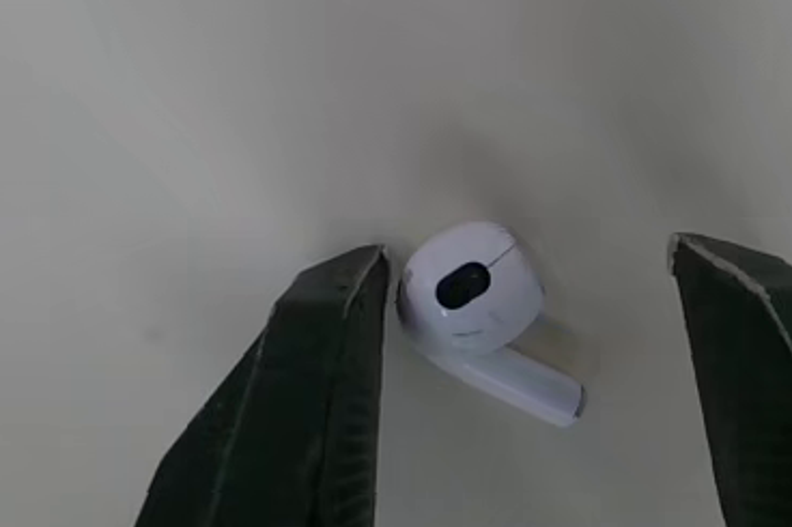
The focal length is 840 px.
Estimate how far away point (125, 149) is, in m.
0.10
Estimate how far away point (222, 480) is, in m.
0.06
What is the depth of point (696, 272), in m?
0.10
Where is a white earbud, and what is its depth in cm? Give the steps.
Position in the image: (470, 295)
Edge pixels: (437, 235), (526, 412)
Size in pixels = sqrt((526 - 437)^2 + (412 - 235)^2) = 198 px
Actual size: about 2.4 cm
Distance from the camera = focal length * actual size / size in pixels = 840 * 2.4 / 198 = 10.2 cm
